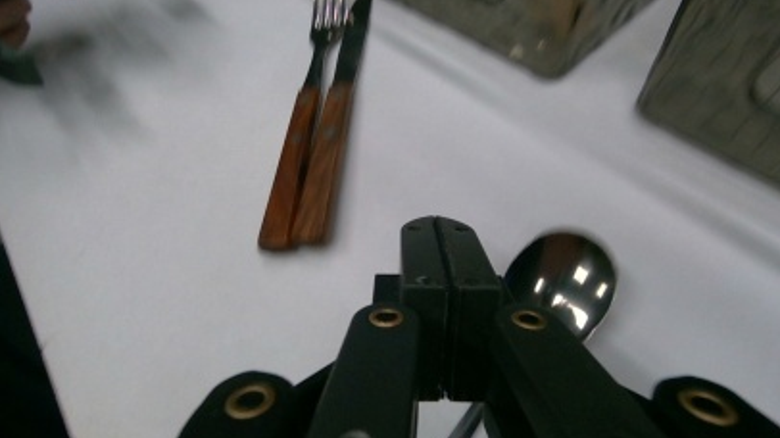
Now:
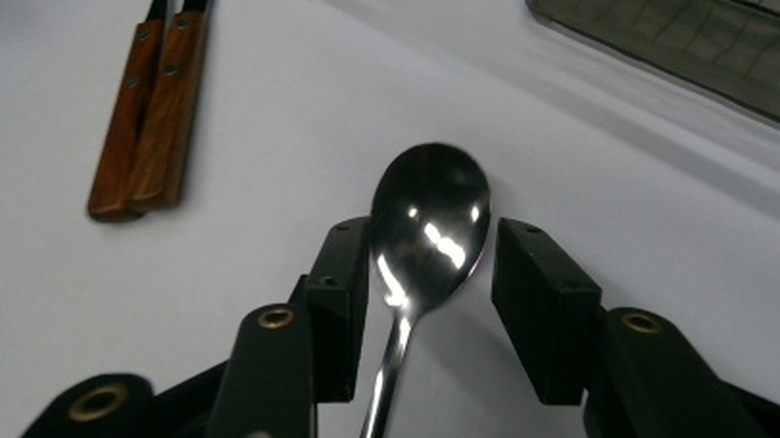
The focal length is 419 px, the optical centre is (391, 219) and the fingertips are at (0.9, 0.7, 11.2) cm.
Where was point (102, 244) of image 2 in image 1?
[264, 269]
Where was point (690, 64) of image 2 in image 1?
out of view
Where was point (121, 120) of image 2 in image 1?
[286, 169]
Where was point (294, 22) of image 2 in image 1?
[427, 101]
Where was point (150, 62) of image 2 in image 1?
[309, 124]
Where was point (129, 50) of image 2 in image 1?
[292, 112]
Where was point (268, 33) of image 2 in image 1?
[404, 109]
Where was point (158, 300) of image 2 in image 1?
[309, 323]
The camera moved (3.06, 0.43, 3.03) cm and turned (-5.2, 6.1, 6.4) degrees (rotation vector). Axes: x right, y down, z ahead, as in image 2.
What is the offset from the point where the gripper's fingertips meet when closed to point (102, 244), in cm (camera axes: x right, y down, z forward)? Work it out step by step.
Match in image 1: (264, 269)
Lens distortion: small
Corrected for the turn = (264, 269) rotated by (5.2, -6.1, -6.4) degrees = (219, 249)
Disparity in x = 219 - 102 = 117 px
Pixels from centre = 219 - 391 = -172 px
Depth = (focal length * move right - pixels from centre * move ahead) / disparity = (419 * 3.06 - (-172) * 3.03) / 117 = (1282.14 - (-521.16)) / 117 = 1803.3 / 117 = 15.4 cm
Right of the camera = (x - centre x) * depth / focal length = (102 - 391) * 15.4 / 419 = -10.6 cm
Down from the camera = (y - centre y) * depth / focal length = (244 - 219) * 15.4 / 419 = 0.9 cm
From the fingertips = (right, down, depth) - fingertips = (-10.6, 0.9, 15.4) - (0.9, 0.7, 11.2) = (-11.5, 0.2, 4.2) cm
Is that point where the fingertips would close? no
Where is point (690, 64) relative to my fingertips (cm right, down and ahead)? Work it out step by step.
Match in image 1: out of view, so can't triangulate
Depth: about 13.4 cm
Right of the camera = (x - centre x) * depth / focal length = (690 - 391) * 13.4 / 419 = 9.6 cm
Down from the camera = (y - centre y) * depth / focal length = (64 - 219) * 13.4 / 419 = -5.0 cm
From the fingertips = (right, down, depth) - fingertips = (9.6, -5.0, 13.4) - (0.9, 0.7, 11.2) = (8.7, -5.7, 2.2) cm
Is that point where the fingertips would close? no
